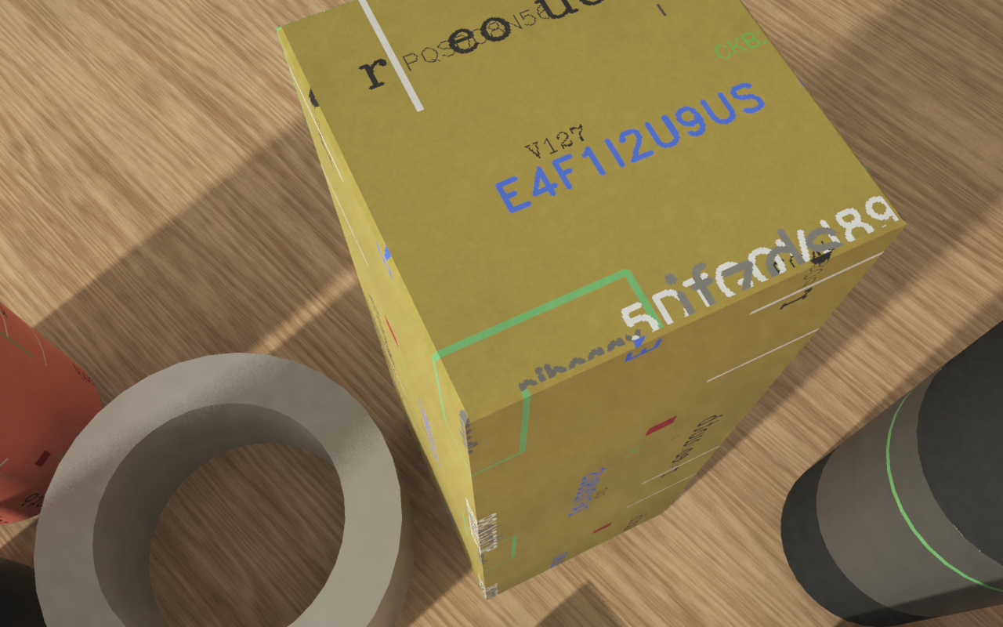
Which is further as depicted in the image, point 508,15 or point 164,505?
point 164,505

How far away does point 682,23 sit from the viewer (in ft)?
0.469

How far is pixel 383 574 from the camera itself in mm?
269

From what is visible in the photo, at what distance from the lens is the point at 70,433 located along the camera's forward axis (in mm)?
308

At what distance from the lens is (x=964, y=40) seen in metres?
0.409

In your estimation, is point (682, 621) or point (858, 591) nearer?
point (858, 591)

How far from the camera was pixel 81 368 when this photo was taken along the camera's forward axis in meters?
0.336

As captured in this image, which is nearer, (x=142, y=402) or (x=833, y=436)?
(x=142, y=402)

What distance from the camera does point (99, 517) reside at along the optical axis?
10.96 inches

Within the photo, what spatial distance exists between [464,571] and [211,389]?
0.107m

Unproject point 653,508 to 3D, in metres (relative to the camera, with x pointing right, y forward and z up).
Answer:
(0.050, 0.298, -0.064)

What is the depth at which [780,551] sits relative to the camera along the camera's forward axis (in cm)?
31.9

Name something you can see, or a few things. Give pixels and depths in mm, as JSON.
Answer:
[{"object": "box", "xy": [578, 243], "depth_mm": 127}]

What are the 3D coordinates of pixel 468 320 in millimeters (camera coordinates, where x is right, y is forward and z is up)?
(-4, 123, -1)

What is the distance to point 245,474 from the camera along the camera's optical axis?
330 mm

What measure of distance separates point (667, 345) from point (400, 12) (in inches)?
2.65

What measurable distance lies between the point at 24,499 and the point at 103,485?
46 millimetres

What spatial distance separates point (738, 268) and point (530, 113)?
3.9 cm
